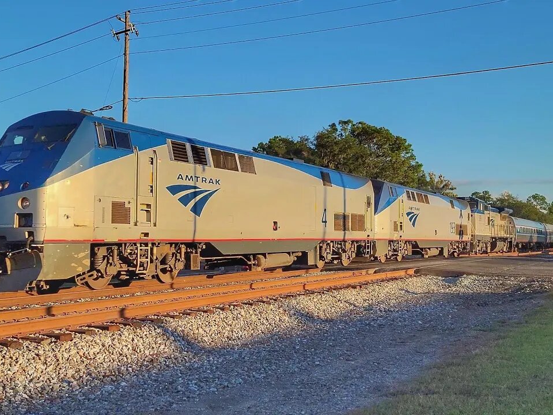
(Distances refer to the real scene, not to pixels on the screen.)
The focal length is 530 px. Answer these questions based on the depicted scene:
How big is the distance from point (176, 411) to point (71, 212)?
602 centimetres

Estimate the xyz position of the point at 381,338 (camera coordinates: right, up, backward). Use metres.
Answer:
(2.04, -2.55, -10.36)

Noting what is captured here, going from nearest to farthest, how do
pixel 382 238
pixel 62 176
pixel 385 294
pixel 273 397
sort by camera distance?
1. pixel 273 397
2. pixel 62 176
3. pixel 385 294
4. pixel 382 238

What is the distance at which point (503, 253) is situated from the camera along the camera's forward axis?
45638 mm

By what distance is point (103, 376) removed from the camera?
7.14m

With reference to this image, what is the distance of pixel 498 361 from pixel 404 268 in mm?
15939

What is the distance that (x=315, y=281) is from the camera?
54.2 feet

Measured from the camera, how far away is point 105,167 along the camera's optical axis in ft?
37.6

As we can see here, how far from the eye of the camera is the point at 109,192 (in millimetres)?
11559

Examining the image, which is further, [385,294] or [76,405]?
[385,294]

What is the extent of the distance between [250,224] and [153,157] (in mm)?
4510

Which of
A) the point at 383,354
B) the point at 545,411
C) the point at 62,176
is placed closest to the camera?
the point at 545,411

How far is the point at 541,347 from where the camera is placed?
8.77 m

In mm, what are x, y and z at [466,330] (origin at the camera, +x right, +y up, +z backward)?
(3957, -2558, -11058)

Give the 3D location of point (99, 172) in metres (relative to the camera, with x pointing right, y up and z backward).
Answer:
(-3.81, 0.76, -11.32)

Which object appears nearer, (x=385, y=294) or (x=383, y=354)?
(x=383, y=354)

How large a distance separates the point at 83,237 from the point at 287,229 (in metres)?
8.51

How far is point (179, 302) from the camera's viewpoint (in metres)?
11.3

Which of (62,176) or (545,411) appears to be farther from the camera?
(62,176)

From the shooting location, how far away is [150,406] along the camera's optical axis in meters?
6.16

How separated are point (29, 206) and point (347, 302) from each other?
8.13 m

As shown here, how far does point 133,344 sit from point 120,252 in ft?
13.7

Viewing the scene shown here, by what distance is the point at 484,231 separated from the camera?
135 ft
